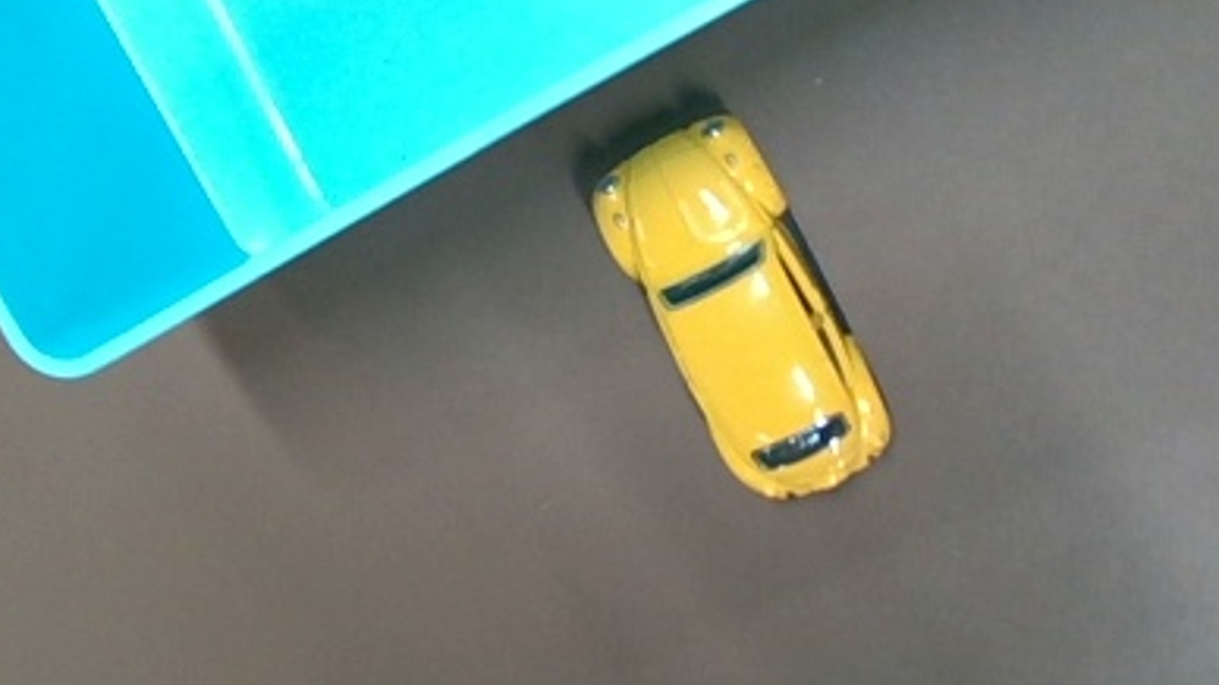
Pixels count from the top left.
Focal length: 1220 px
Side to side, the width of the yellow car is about 4cm.
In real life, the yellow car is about 10cm long.
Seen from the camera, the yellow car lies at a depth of 32cm.
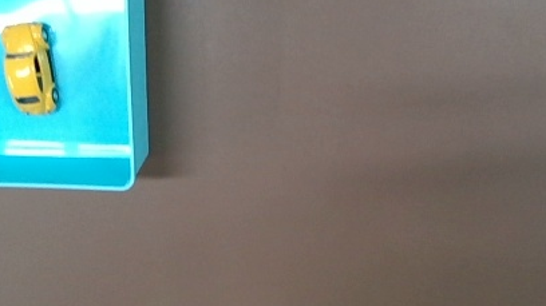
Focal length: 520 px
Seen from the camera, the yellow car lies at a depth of 58cm.
